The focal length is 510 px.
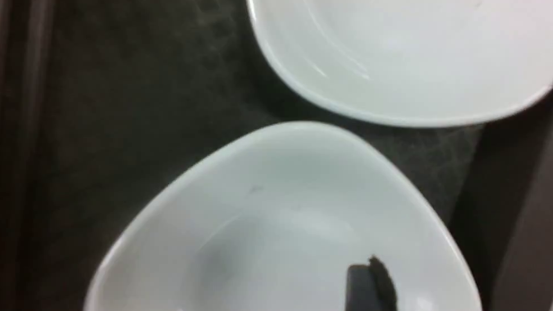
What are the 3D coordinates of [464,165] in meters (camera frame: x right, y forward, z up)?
(0.084, 0.227, -0.004)

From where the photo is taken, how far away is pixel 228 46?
218mm

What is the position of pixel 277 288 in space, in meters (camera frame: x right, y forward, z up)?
(0.000, 0.212, -0.056)

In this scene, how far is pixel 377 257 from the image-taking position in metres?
0.210

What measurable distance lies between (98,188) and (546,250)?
18.2 centimetres

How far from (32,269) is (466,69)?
193 mm

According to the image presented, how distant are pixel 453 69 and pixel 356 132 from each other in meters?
0.048

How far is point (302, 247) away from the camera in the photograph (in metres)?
0.213

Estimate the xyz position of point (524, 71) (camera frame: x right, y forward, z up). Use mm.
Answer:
(97, 197, 33)

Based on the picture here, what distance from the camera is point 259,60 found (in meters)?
0.219

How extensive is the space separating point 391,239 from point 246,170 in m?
0.065

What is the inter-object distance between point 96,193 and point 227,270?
62mm

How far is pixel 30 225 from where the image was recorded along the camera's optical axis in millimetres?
207

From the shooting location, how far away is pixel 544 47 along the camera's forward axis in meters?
0.197

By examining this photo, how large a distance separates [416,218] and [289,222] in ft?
0.170

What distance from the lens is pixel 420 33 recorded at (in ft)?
0.730

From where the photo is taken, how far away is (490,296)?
0.201 m

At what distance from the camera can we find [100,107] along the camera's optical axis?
0.211 m
